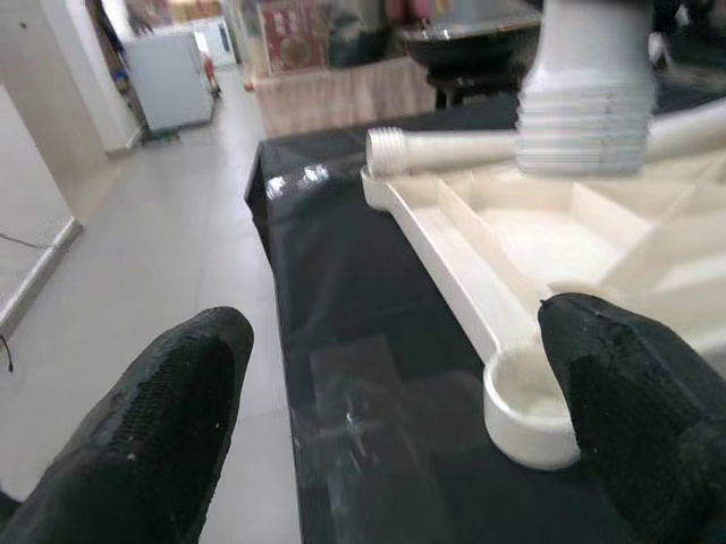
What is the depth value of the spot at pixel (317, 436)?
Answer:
Roughly 28.1 centimetres.
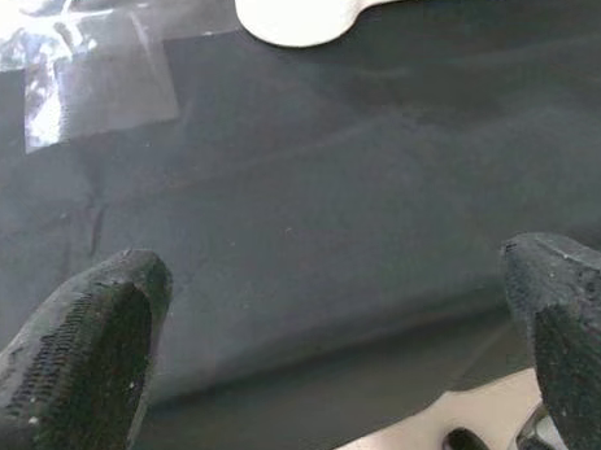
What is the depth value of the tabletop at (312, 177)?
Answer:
Roughly 17.4 centimetres.
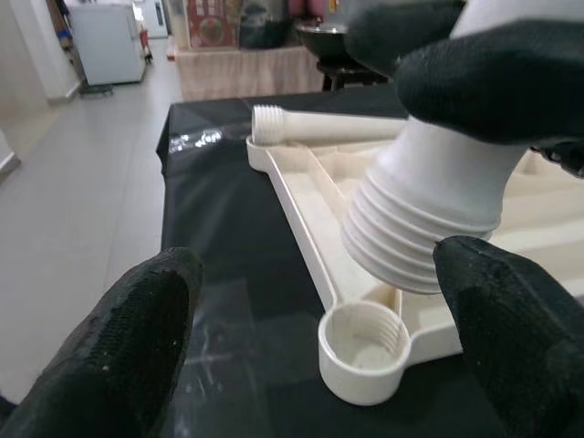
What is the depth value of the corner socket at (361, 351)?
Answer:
Roughly 23.3 centimetres.
